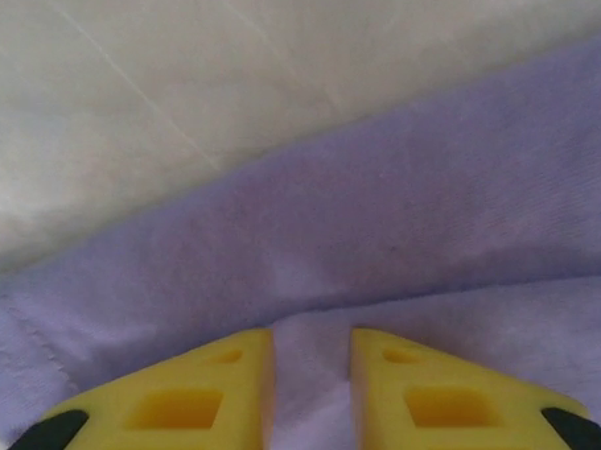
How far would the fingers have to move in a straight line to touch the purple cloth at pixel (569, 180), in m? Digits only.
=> 0.055
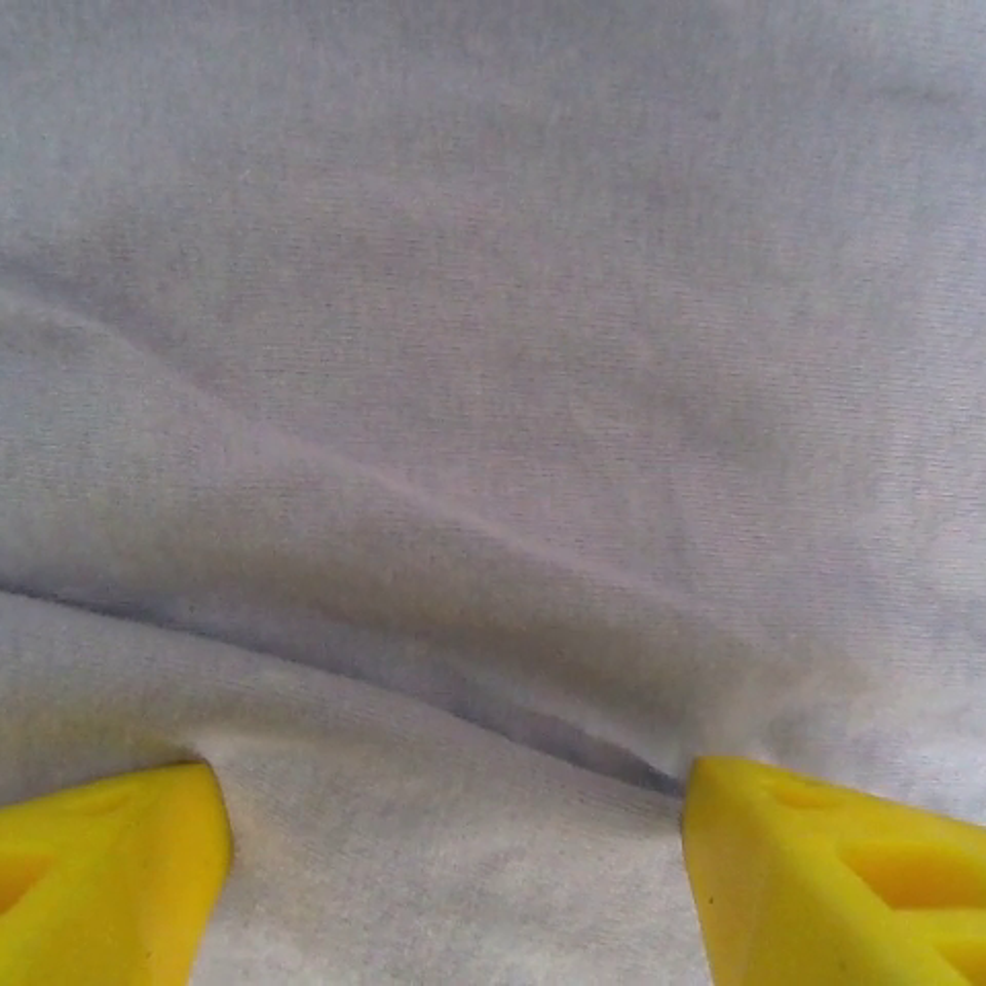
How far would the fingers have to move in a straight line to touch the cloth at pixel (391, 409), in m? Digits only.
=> 0.045
